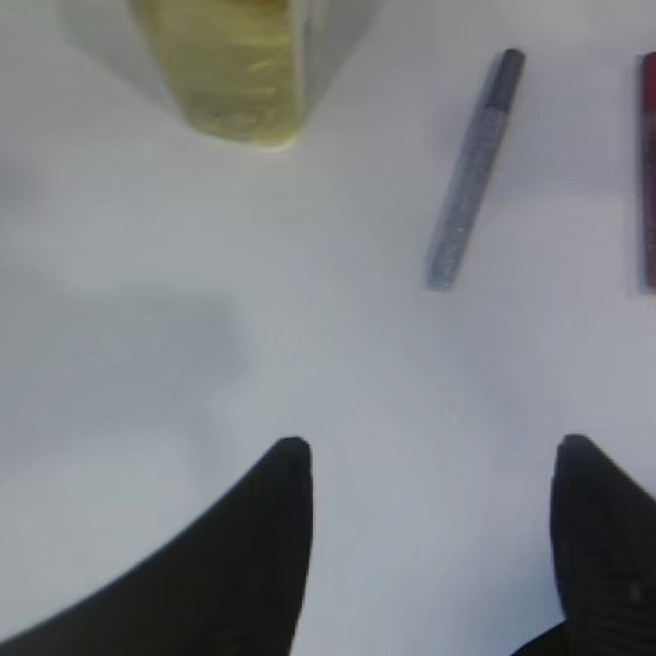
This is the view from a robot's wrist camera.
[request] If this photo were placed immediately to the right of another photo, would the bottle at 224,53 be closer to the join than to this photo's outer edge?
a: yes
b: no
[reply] a: yes
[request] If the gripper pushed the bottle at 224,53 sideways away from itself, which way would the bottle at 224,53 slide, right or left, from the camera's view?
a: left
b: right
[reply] a: left
